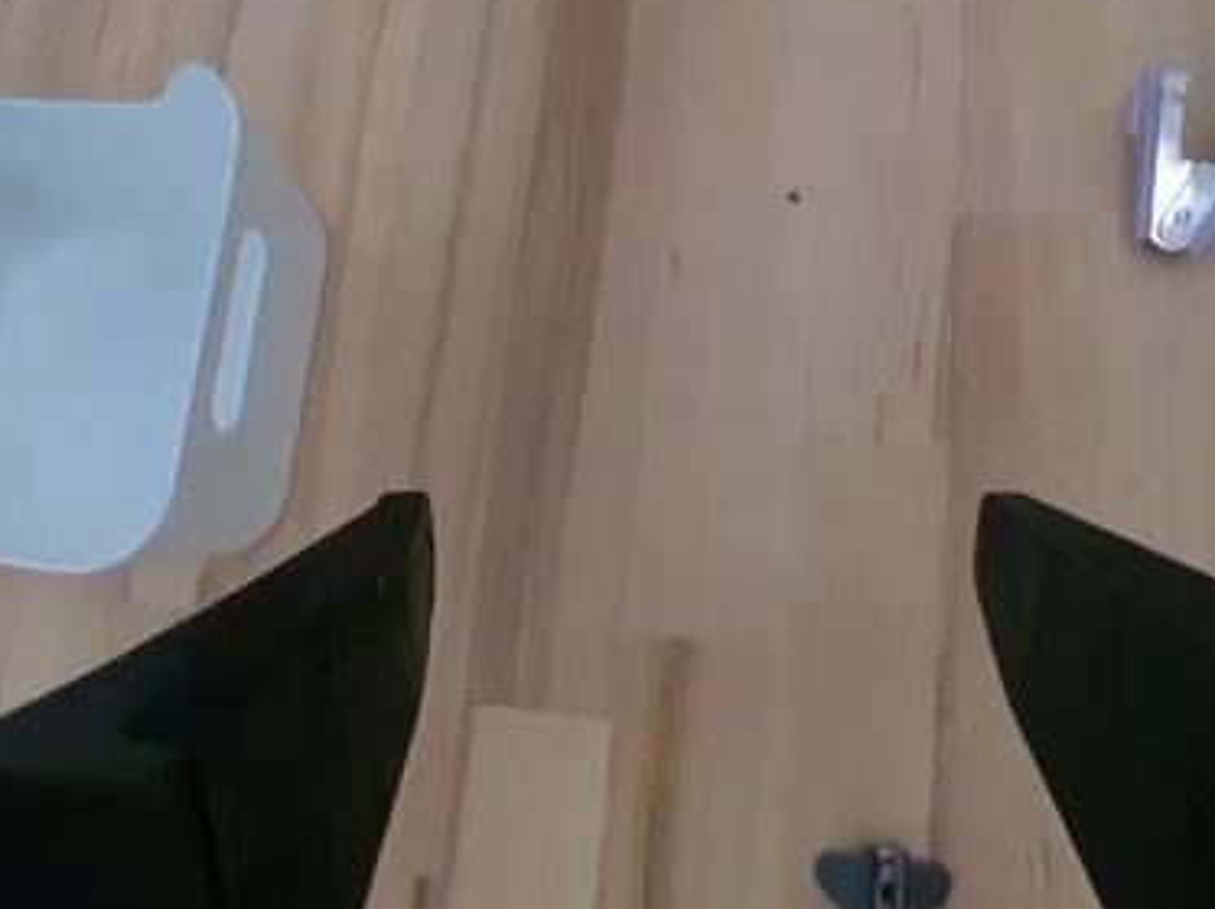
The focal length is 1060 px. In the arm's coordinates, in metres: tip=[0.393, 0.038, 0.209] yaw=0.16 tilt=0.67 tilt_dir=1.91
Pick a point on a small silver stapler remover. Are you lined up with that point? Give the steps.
Small silver stapler remover: at (1167, 200)
Where the gripper would land if lowered straight down: (761, 647)
Error right in the image ≈ 0.127 m
Error up in the image ≈ 0.126 m
Image right, in the arm's axes = (cos(yaw), sin(yaw)) = (cos(0.16), sin(0.16)) = (0.987, 0.159)
Image up, in the arm's axes = (-sin(yaw), cos(yaw)) = (-0.159, 0.987)
Move = error right * image right + error up * image up = 0.127 * (0.987, 0.159) + 0.126 * (-0.159, 0.987) = (0.105, 0.145) m
Goal = tip + move = (0.393, 0.038) + (0.105, 0.145) = (0.498, 0.183) m
Length of the move = sqrt(0.105^2 + 0.145^2) = 0.179 m
Lined up (within 0.02 m)? 0.179 >= 0.02, so no
